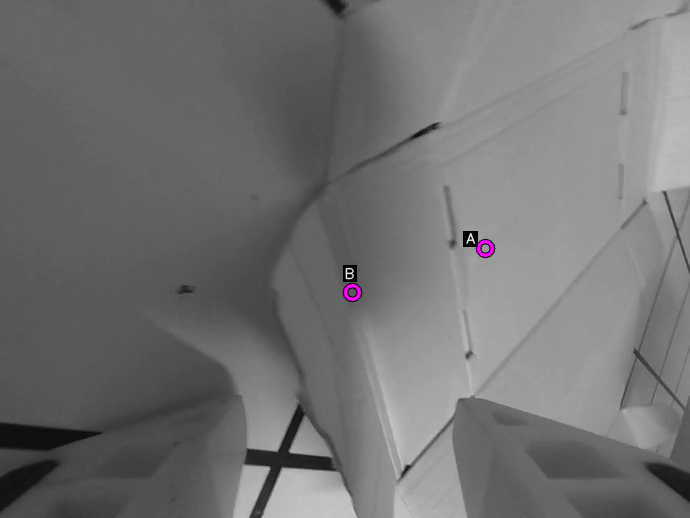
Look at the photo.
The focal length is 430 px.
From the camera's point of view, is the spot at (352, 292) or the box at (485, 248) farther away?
the box at (485, 248)
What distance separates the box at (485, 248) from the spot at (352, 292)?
approx. 63 millimetres
